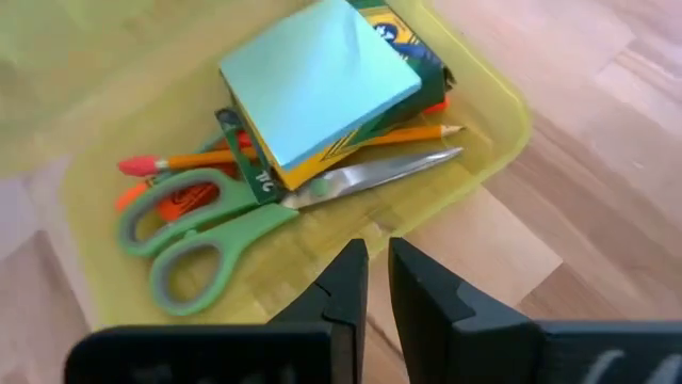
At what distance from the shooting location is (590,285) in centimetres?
16.3

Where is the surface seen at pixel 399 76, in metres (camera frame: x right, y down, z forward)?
(0.025, -0.057, 0.167)

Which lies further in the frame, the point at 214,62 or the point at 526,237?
the point at 214,62

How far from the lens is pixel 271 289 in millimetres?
187

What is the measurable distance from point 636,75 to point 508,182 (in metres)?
0.095

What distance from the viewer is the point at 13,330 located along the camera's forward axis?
0.205 meters

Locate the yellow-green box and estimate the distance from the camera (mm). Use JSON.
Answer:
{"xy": [468, 160], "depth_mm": 189}

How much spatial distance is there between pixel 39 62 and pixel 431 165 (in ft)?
1.025

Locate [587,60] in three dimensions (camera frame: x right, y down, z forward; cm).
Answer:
(13.7, -7.6, 19.5)

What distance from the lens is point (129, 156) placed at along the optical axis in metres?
0.228

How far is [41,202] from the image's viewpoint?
0.230m

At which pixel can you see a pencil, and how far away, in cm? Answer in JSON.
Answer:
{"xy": [410, 136], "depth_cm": 19.3}

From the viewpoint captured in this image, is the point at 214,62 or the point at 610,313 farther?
the point at 214,62

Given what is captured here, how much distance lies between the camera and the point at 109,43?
26.4 cm

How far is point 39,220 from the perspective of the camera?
0.740 feet

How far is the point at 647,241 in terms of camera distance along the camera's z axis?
0.539ft

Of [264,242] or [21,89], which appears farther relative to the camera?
[21,89]

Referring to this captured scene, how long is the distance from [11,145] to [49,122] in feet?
0.106

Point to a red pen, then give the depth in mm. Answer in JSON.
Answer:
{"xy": [193, 200], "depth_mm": 205}

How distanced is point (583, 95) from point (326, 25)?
5.77 inches
